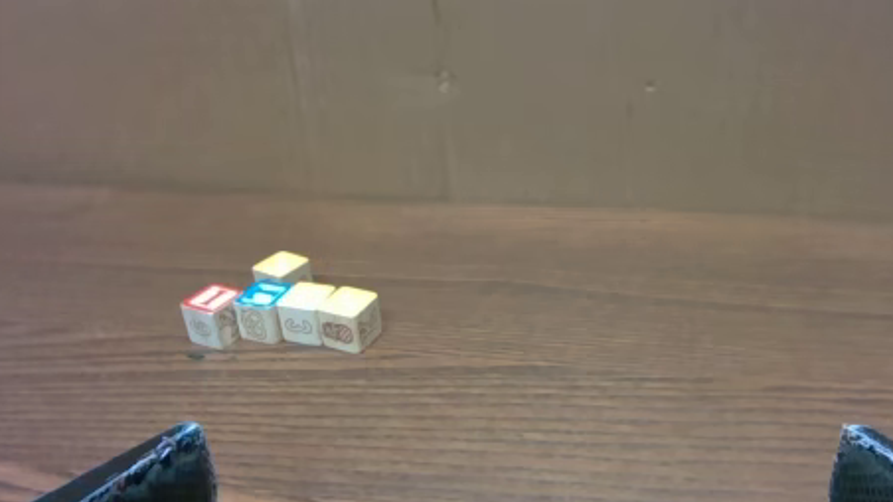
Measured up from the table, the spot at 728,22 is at 175 millimeters.
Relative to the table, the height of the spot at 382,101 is 101 millimeters.
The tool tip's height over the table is 186 millimeters.
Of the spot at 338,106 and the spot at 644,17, the spot at 644,17 is higher.
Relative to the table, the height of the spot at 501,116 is 89 millimeters.
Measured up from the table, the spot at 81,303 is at 0 millimeters.
